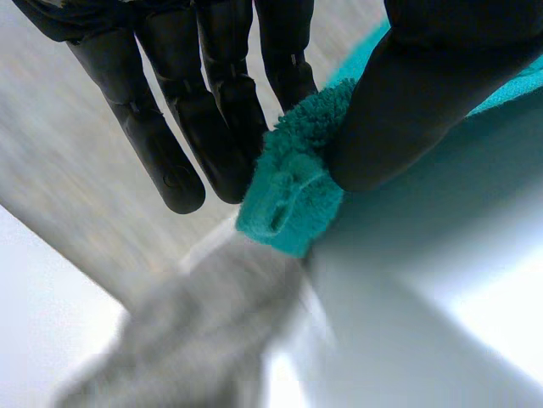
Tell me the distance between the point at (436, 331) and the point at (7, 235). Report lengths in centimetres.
approx. 57.2 cm
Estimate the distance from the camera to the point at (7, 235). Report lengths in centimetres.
approx. 48.8 cm
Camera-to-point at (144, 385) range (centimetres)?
approx. 23.9 cm
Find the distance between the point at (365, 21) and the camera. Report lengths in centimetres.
approx. 60.4 cm
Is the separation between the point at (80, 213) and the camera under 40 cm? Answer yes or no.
no
